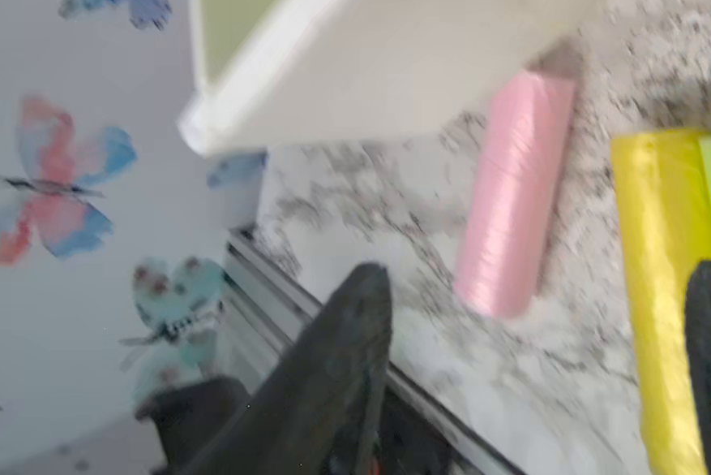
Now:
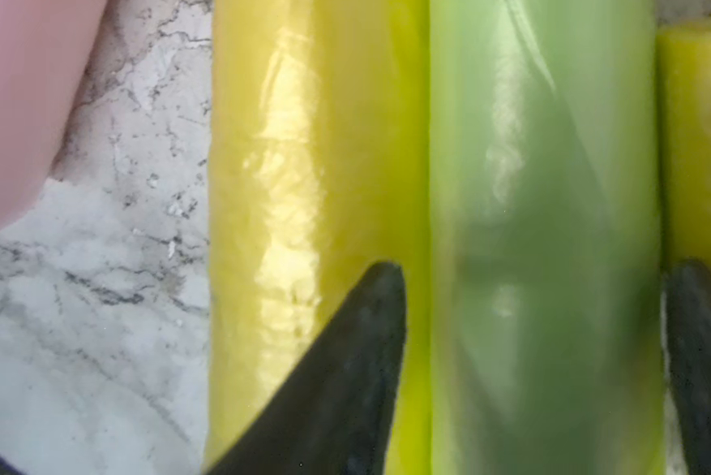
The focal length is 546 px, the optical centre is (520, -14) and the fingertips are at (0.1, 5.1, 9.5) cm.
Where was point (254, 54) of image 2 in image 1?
[637, 213]
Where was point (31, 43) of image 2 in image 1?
[532, 219]
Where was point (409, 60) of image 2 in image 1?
[702, 212]
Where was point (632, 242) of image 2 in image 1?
out of view
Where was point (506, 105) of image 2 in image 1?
out of view
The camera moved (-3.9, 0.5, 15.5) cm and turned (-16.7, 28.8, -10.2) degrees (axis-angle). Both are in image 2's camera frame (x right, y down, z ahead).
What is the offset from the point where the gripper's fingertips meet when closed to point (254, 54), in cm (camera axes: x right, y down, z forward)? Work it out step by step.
Same point in image 1: (637, 213)
Lens distortion: small
Without the rotation = (637, 213) rotated by (16.7, -28.8, 10.2) degrees = (330, 36)
Parallax in x = 330 - 254 = 76 px
Pixels from centre = 330 - 520 = -190 px
Depth = (focal length · move right - pixels from centre · move ahead) / parallax = (546 · (-3.9) - (-190) · 15.5) / 76 = (-2129.4 - (-2945)) / 76 = 815.6 / 76 = 10.7 cm
Right of the camera = (x - centre x) · depth / focal length = (254 - 520) · 10.7 / 546 = -5.2 cm
Down from the camera = (y - centre y) · depth / focal length = (54 - (-14)) · 10.7 / 546 = 1.3 cm
Offset = (right, down, depth) - fingertips = (-5.2, 1.3, 10.7) - (0.1, 5.1, 9.5) = (-5.3, -3.8, 1.2) cm
Between the fingers? no
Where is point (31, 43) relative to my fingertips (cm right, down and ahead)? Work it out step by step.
Same point in image 1: (532, 219)
Lens distortion: small
Without the rotation = (532, 219) rotated by (16.7, -28.8, 10.2) degrees = (214, 37)
Parallax in x = 214 - 31 = 183 px
Pixels from centre = 214 - 520 = -306 px
Depth = (focal length · move right - pixels from centre · move ahead) / parallax = (546 · (-3.9) - (-306) · 15.5) / 183 = (-2129.4 - (-4743)) / 183 = 2613.6 / 183 = 14.3 cm
Right of the camera = (x - centre x) · depth / focal length = (31 - 520) · 14.3 / 546 = -12.8 cm
Down from the camera = (y - centre y) · depth / focal length = (43 - (-14)) · 14.3 / 546 = 1.5 cm
Offset = (right, down, depth) - fingertips = (-12.8, 1.5, 14.3) - (0.1, 5.1, 9.5) = (-12.9, -3.6, 4.8) cm
Between the fingers? no
